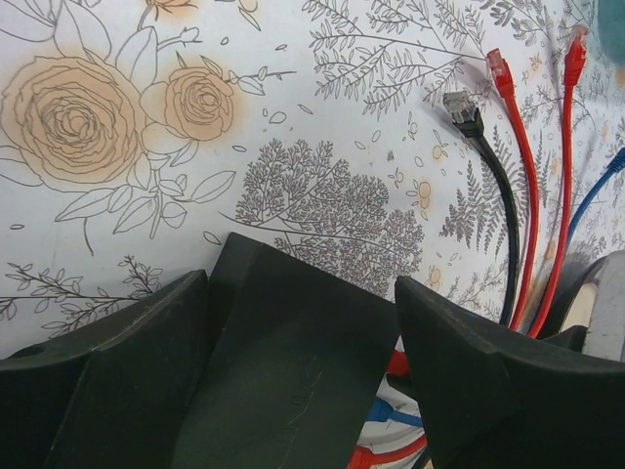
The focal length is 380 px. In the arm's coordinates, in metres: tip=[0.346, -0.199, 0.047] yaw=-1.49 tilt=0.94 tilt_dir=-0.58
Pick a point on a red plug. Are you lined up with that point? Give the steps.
Red plug: pixel (576, 58)
Spot straight below the gripper: (301, 284)
Error right in the image ≈ 0.275 m
Error up in the image ≈ 0.129 m
Image right, in the arm's axes = (cos(yaw), sin(yaw)) = (cos(-1.49), sin(-1.49)) = (0.081, -0.997)
Image up, in the arm's axes = (-sin(yaw), cos(yaw)) = (0.997, 0.081)
Move = error right * image right + error up * image up = 0.275 * (0.081, -0.997) + 0.129 * (0.997, 0.081) = (0.151, -0.264) m
Target = tip + move = (0.346, -0.199) + (0.151, -0.264) = (0.497, -0.463) m
Distance to move = sqrt(0.151^2 + (-0.264)^2) = 0.304 m
Lined up (within 0.02 m)? 0.304 >= 0.02, so no
